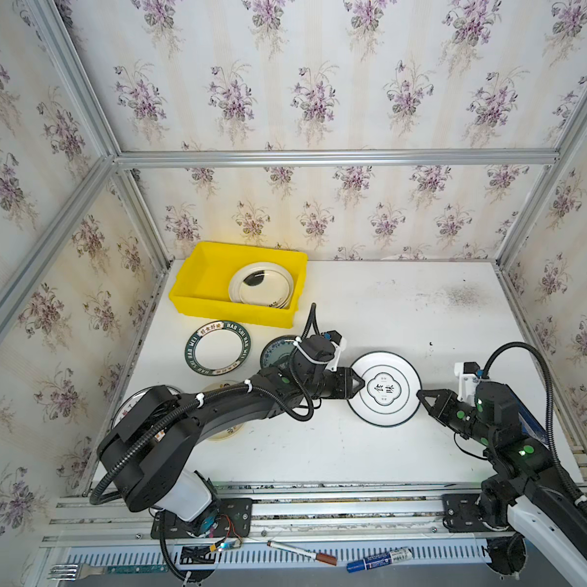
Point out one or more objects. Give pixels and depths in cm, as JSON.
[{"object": "yellow plastic bin", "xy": [250, 284], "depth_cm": 111.4}, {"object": "aluminium rail base", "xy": [339, 523], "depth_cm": 74.1}]
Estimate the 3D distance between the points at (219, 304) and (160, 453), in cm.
65.2
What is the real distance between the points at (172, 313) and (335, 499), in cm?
68.4
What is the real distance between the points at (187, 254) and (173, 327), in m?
0.313
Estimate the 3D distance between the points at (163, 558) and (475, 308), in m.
1.009
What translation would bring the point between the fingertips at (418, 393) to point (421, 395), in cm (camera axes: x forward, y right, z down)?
-1.3, 0.4, 0.2
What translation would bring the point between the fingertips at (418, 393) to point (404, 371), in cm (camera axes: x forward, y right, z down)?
3.5, -2.4, -4.3
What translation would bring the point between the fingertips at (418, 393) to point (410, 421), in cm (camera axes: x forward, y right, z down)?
-3.8, -2.8, 5.3
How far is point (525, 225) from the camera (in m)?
1.157
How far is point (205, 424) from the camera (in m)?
0.466
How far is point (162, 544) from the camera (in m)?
0.687
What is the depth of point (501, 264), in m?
1.285
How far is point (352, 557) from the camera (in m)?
0.703
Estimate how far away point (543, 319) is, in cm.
109.6
